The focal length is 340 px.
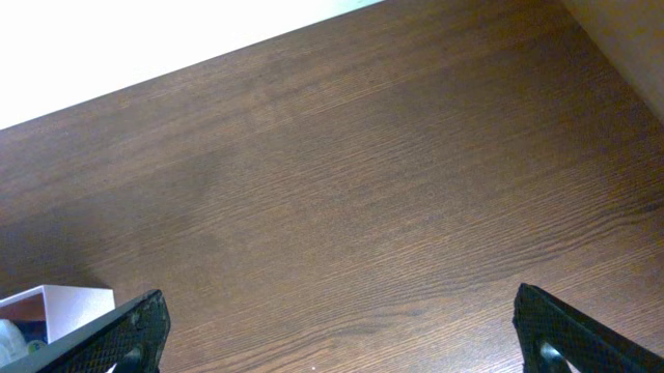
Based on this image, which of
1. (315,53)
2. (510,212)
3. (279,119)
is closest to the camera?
(510,212)

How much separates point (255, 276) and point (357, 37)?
1.174ft

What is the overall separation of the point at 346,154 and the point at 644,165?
358 mm

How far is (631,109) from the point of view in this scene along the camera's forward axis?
425 millimetres

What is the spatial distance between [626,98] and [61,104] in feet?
2.492

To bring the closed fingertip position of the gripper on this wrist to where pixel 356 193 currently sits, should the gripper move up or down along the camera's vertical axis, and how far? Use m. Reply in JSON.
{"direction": "up", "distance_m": 0.025}

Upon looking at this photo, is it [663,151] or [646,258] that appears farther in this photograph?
[663,151]

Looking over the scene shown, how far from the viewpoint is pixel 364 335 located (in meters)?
0.354

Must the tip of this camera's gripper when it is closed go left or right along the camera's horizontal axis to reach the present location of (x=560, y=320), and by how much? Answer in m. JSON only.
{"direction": "right", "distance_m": 0.053}

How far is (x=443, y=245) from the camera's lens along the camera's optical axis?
38.1 centimetres

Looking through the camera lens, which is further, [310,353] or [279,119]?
[279,119]

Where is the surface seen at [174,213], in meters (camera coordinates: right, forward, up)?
(-0.189, 0.412, -0.035)

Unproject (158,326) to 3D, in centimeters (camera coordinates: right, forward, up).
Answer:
(-4.6, 8.9, -3.8)

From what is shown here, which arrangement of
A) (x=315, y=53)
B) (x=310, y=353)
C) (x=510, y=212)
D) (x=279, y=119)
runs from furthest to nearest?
(x=315, y=53) > (x=279, y=119) > (x=510, y=212) > (x=310, y=353)

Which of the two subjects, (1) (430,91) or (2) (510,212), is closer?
(2) (510,212)

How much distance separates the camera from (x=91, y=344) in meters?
0.065

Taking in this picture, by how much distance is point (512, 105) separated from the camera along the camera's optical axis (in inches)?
17.22

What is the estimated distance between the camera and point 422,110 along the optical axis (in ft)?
1.449

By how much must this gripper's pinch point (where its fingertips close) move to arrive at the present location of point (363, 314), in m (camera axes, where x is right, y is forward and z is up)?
(0.037, 0.266, -0.104)

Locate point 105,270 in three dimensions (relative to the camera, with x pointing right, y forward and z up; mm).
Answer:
(-263, 393, -101)

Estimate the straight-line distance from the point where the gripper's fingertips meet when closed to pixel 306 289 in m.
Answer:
0.291

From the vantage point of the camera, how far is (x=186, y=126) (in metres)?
0.453

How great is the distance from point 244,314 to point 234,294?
2.4 centimetres

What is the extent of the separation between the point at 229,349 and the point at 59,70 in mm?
403

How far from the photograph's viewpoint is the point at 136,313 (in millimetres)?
79

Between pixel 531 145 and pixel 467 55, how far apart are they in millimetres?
154

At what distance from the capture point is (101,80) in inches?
17.94
